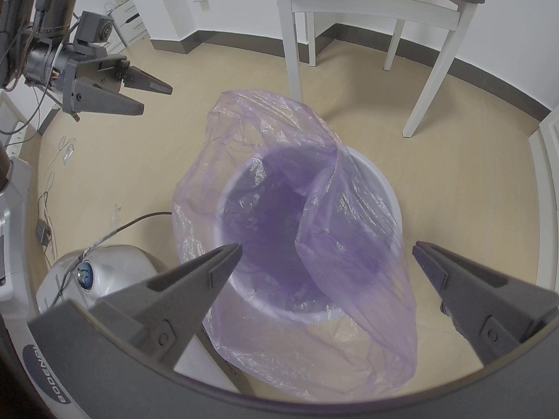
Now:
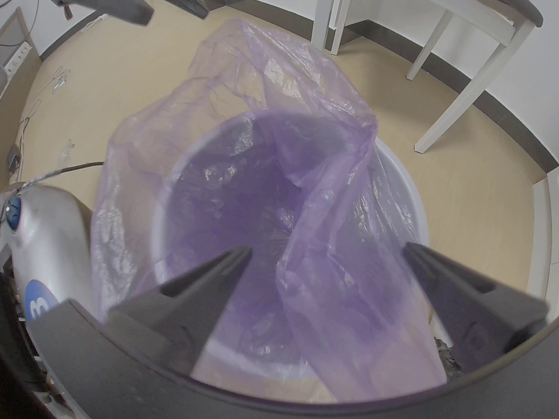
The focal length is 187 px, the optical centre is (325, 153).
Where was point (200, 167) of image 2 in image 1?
[235, 199]
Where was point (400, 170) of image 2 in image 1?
[372, 169]
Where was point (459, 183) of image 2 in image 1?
[450, 155]
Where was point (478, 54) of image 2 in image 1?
[445, 29]
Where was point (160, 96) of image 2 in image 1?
[171, 145]
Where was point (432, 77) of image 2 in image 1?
[408, 61]
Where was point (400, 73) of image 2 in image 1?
[377, 66]
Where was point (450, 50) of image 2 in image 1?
[418, 31]
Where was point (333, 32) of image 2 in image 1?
[306, 46]
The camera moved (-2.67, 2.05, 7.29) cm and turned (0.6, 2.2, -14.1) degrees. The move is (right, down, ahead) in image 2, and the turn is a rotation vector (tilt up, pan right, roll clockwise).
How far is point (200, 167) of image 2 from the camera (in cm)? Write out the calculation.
Same point in image 1: (235, 199)
Lens distortion: too large to triangulate
Depth by eye ≈ 15.4 cm
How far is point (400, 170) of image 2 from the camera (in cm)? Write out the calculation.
Same point in image 1: (372, 169)
Lens distortion: small
Without the rotation = (372, 169) rotated by (-0.6, -2.2, 14.1) degrees = (359, 181)
Parallax in x = 359 − 400 = -41 px
Pixels from centre = 359 − 325 = 34 px
Depth = (focal length × move right − pixels from centre × move ahead) ÷ parallax = (187 × (-2.67) − 34 × 7.29) ÷ (-41) = (-499.29 − 247.86) ÷ (-41) = -747.15 ÷ (-41) = 18.2 cm
